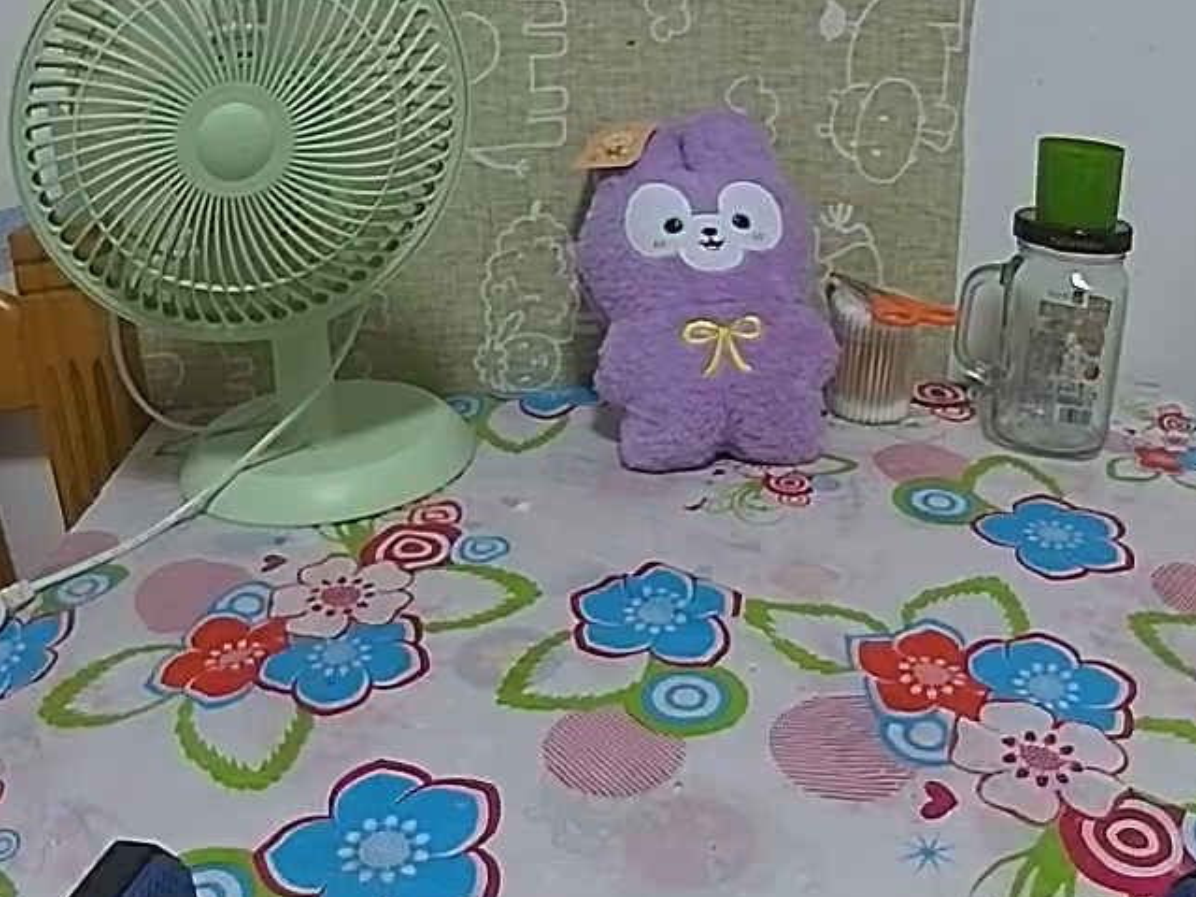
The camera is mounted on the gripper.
<question>What depth would a depth sensor at the camera report for the purple plush toy near [692, 251]? Answer in metres.</question>
<answer>0.64</answer>
<question>How wide does the purple plush toy near [692, 251] measure? Answer in metres.</question>
<answer>0.12</answer>
